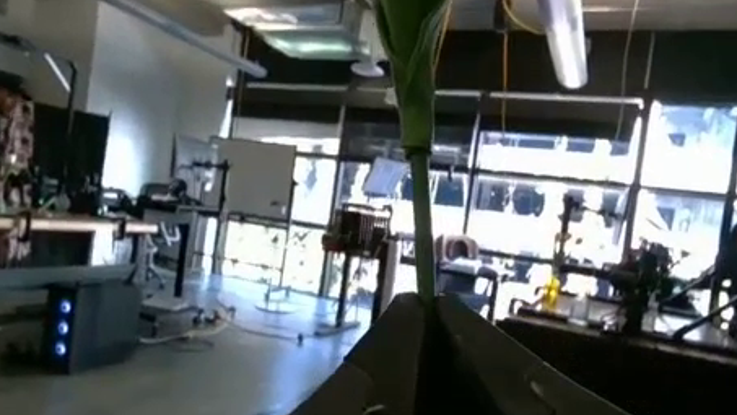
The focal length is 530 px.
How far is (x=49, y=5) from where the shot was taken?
14.134 ft

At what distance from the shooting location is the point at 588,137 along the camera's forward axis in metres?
4.22

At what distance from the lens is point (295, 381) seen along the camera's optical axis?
10.455 ft

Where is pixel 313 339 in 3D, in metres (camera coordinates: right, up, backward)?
(-0.437, -1.049, -4.159)

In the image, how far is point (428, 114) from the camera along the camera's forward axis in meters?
0.11

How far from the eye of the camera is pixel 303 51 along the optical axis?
509.2cm

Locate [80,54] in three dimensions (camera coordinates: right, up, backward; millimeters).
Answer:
(-2318, 1229, -4321)

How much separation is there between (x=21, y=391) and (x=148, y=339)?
1.01 meters

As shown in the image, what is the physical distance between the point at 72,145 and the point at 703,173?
179.16 inches

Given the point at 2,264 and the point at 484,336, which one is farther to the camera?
the point at 2,264

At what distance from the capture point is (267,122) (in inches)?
208.09

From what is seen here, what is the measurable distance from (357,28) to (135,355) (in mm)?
2985

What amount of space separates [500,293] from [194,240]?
8.109ft

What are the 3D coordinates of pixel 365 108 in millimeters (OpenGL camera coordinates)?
(-27, 925, -4994)

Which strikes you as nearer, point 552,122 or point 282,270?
point 552,122

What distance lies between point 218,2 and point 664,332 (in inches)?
171.23

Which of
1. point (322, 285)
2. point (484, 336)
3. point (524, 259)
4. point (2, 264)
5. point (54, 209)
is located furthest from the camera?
point (322, 285)

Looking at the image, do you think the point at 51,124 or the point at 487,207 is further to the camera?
the point at 487,207

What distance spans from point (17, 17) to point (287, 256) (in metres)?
2.86

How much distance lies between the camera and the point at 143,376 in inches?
115.95

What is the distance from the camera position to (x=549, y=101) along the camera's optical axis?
4356 millimetres

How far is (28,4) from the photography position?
4.25 m

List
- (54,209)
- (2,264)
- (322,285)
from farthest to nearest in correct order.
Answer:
(322,285) → (54,209) → (2,264)
